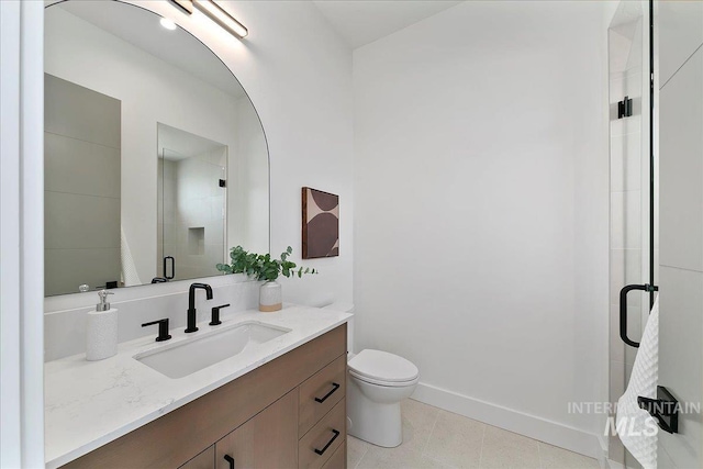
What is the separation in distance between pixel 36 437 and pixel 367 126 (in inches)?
99.0

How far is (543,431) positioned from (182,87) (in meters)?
2.77

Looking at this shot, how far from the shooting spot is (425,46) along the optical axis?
7.23ft

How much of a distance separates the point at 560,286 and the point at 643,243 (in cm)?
58

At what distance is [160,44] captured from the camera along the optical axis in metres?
1.20

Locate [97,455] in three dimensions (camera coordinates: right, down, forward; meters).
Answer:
(-0.52, 0.45, 0.58)

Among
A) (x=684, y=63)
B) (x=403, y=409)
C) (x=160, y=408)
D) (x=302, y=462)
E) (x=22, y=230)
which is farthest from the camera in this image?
(x=403, y=409)

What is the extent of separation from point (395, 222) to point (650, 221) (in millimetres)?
1487

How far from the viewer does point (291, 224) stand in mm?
1869

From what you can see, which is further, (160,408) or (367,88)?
(367,88)

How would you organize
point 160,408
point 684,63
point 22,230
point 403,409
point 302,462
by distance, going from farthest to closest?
point 403,409
point 302,462
point 160,408
point 684,63
point 22,230

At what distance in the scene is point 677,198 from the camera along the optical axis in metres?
0.56

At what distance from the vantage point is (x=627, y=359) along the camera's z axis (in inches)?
54.2

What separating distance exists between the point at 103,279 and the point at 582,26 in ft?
9.03

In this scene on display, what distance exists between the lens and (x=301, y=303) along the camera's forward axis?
191 centimetres

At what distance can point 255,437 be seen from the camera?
2.96 feet

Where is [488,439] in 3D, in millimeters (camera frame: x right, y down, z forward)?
(860, 1291, 1790)

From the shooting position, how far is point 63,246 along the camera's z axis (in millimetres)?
937

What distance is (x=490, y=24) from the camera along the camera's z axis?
1.97m

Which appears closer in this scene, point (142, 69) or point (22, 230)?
point (22, 230)

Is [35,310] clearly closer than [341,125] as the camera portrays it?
Yes

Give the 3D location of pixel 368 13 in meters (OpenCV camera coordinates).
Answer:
(0.13, -1.66, 2.14)

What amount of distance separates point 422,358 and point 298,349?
1439 mm
